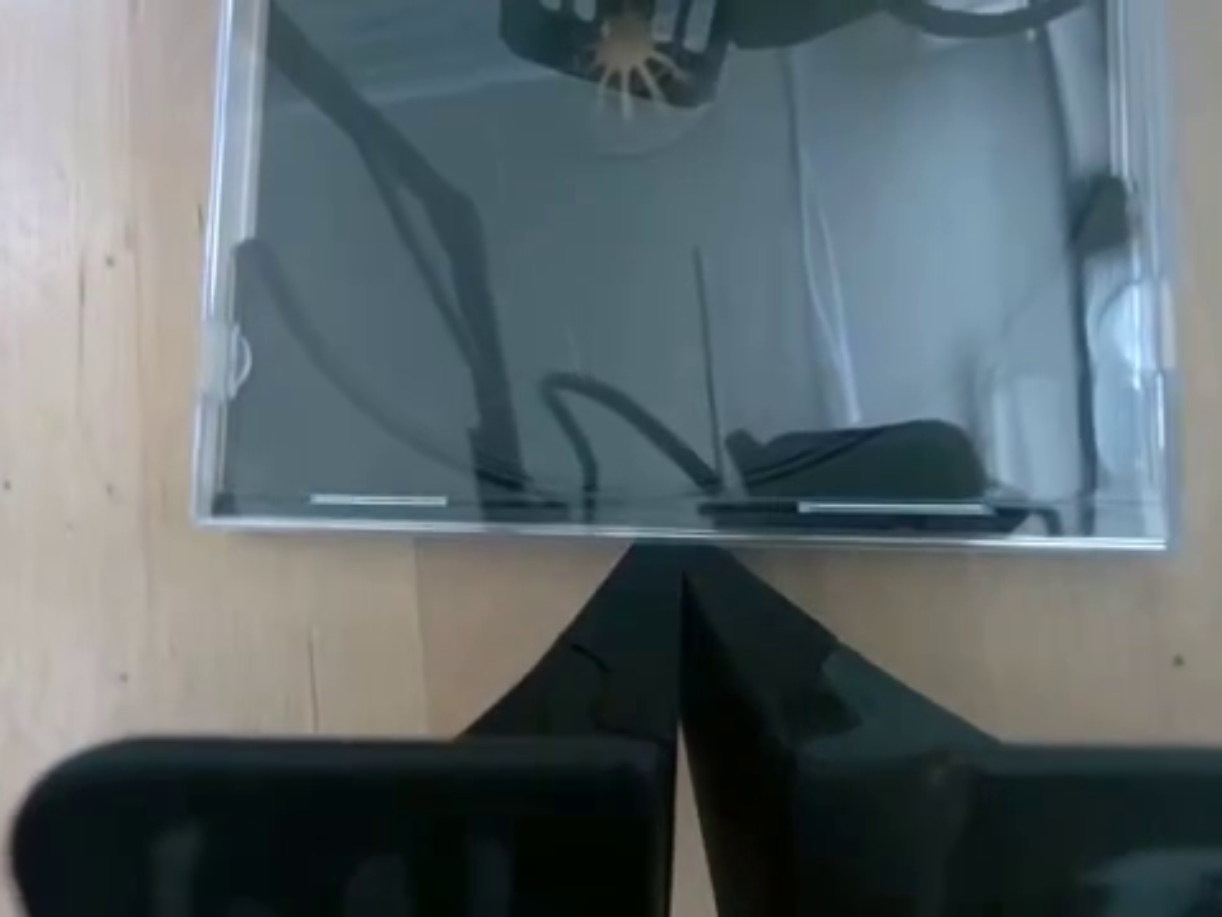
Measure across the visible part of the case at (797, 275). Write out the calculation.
Physical size ≈ 12.7 cm
Edges: (207, 275), (1167, 275)
Size in pixels = 1167 - 207 = 960 px
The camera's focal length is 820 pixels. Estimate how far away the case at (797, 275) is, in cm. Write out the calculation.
Depth = focal length × physical size / size in pixels = 820 × 12.7 / 960 = 10.8 cm
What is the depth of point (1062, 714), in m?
0.093
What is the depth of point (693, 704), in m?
0.092
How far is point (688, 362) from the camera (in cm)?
10.5
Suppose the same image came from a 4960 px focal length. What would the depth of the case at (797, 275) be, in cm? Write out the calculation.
Depth = focal length × physical size / size in pixels = 4960 × 12.7 / 960 = 65.6 cm
